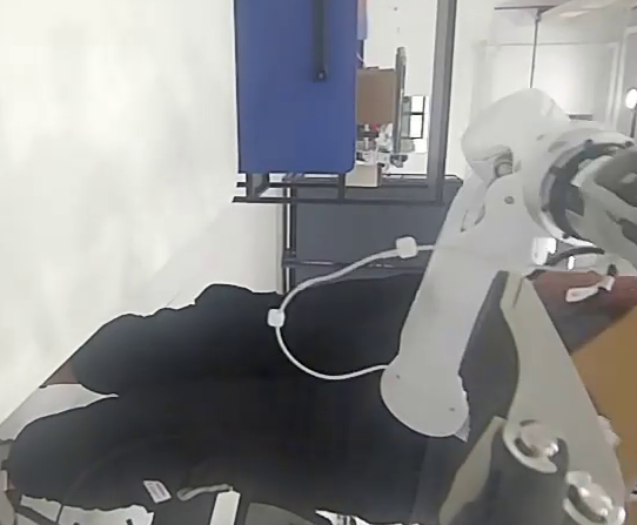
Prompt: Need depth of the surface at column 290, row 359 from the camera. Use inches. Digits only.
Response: 33.8

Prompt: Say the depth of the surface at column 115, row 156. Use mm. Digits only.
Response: 376

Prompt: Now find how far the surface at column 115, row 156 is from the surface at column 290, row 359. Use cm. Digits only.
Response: 54.1

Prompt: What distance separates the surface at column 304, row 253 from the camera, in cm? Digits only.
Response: 520.3

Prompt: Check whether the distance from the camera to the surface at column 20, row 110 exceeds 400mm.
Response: no

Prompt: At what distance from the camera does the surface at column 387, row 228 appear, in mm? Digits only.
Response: 4907

